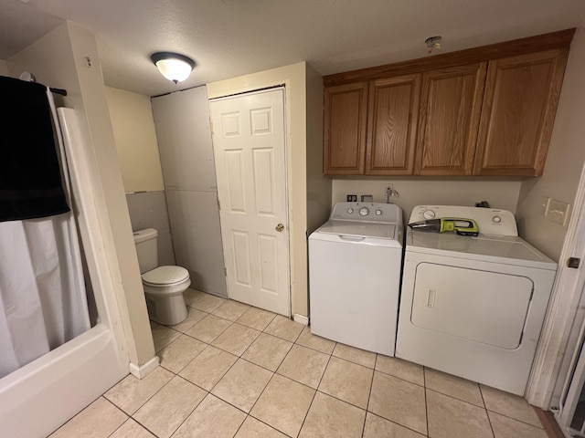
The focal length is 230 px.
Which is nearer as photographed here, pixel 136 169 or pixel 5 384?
pixel 5 384

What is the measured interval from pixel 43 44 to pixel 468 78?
2568 mm

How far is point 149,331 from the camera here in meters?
1.63

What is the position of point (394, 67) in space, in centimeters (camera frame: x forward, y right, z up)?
(170, 75, 112)

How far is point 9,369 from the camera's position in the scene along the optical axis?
1.23 m

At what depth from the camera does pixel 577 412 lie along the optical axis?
124cm

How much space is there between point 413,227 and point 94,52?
7.77ft

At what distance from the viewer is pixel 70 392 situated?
1337 mm

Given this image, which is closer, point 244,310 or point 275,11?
point 275,11

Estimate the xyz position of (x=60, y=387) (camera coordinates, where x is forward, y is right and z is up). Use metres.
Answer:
(1.29, -1.31, -0.95)

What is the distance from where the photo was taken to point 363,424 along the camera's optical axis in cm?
130

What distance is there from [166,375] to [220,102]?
2.19 metres

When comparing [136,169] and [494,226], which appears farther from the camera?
[136,169]

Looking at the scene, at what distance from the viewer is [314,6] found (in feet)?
3.55

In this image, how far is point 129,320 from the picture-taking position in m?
1.50

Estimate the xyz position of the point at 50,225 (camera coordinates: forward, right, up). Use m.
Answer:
(1.30, -1.37, -0.04)

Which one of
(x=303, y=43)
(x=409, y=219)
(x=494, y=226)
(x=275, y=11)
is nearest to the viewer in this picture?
(x=275, y=11)

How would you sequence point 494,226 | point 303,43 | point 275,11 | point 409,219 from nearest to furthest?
1. point 275,11
2. point 303,43
3. point 494,226
4. point 409,219

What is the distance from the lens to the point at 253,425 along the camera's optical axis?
4.26ft

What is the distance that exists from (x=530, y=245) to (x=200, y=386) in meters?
2.37

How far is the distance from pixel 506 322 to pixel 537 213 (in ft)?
2.41

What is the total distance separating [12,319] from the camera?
121cm

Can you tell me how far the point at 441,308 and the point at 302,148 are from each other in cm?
146
